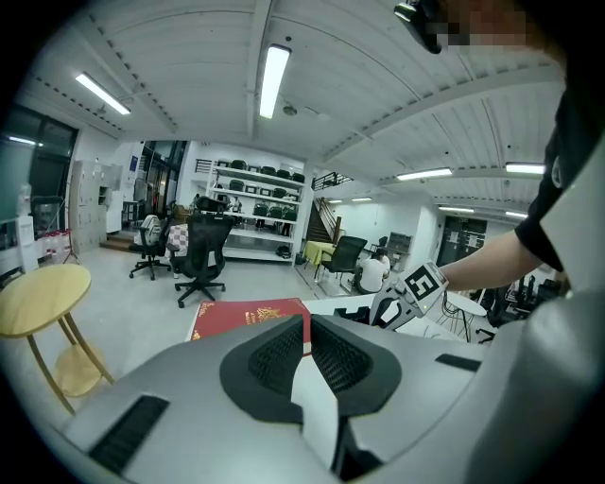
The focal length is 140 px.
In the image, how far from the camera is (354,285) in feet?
8.595

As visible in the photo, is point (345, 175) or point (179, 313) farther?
point (345, 175)

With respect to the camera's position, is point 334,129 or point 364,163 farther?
point 364,163

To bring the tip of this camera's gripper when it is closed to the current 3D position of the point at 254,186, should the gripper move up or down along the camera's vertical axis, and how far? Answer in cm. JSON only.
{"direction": "up", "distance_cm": 122.7}

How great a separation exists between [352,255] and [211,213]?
1.945m

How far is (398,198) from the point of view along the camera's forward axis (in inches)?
175.29

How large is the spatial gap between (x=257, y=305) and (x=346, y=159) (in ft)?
13.176

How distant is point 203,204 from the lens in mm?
1110

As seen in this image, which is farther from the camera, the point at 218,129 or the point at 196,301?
the point at 218,129

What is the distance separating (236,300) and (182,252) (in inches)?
37.28

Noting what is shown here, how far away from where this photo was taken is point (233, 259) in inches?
114.09

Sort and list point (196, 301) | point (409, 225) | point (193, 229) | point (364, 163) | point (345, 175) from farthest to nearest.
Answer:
1. point (409, 225)
2. point (345, 175)
3. point (364, 163)
4. point (196, 301)
5. point (193, 229)

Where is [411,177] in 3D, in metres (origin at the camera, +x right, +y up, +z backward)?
(2.220, 1.396, -2.419)

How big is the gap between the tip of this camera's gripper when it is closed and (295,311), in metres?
0.283

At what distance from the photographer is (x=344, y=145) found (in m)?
2.610

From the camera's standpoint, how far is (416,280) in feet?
0.756

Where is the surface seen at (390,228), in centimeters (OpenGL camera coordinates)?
(309.5, 57.2, -470.1)

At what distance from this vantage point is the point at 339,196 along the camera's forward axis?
531.4cm

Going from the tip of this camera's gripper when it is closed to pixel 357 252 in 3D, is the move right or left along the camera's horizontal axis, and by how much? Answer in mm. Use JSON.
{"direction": "right", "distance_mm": 819}

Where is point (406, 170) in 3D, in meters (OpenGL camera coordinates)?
(2.631, 1.903, -3.002)

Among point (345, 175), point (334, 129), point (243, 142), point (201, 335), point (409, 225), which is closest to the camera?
point (201, 335)

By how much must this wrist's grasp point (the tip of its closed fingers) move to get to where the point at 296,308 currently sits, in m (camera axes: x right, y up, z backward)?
(-0.032, -0.126, -0.266)

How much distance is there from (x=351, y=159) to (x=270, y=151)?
2026 mm

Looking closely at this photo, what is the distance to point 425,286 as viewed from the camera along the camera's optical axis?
0.213m

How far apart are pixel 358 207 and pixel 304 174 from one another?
10.955 feet

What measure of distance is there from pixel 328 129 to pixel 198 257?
2.963m

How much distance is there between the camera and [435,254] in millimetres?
4794
